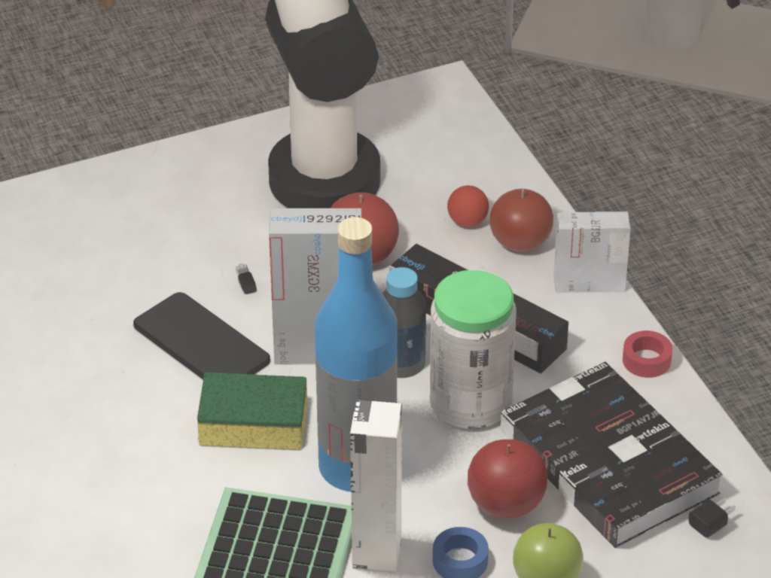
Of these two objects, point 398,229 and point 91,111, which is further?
point 91,111

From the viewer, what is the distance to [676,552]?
233.1cm

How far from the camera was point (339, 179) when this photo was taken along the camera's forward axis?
2.678 meters

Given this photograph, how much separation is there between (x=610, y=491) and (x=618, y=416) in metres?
0.101

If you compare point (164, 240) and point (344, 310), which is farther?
point (164, 240)

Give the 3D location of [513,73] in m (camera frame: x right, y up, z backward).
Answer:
(0.209, 0.351, -4.064)

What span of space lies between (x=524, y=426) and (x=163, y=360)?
0.379 m

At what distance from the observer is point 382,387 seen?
2304mm

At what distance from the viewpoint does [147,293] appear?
8.520 ft

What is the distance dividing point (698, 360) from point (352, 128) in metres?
1.065

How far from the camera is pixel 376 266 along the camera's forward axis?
2627 mm

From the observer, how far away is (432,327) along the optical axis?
2.392 m

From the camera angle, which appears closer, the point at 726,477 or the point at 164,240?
the point at 726,477

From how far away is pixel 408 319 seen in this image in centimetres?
245.0

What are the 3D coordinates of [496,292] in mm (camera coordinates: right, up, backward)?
(106, -3, -2381)

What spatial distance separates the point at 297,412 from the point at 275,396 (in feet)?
0.099

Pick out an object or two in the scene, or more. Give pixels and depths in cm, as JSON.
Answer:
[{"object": "plug", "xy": [245, 279], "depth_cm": 259.4}, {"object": "phone", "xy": [199, 338], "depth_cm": 253.4}]

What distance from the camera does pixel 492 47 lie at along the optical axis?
411.7 centimetres
